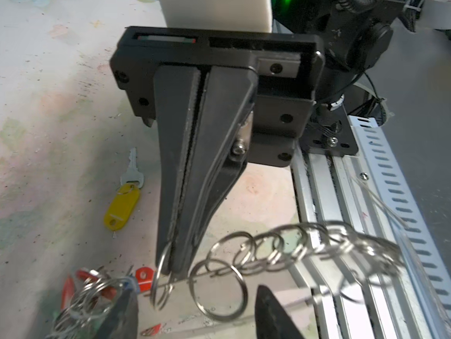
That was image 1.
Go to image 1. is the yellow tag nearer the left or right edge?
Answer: left
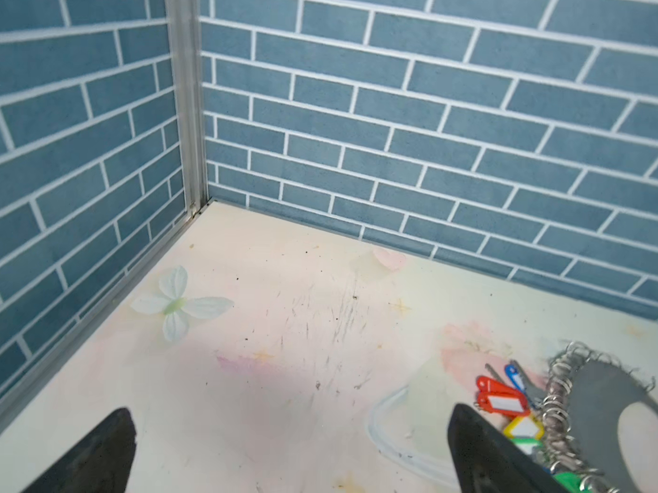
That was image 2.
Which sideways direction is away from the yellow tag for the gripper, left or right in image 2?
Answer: left
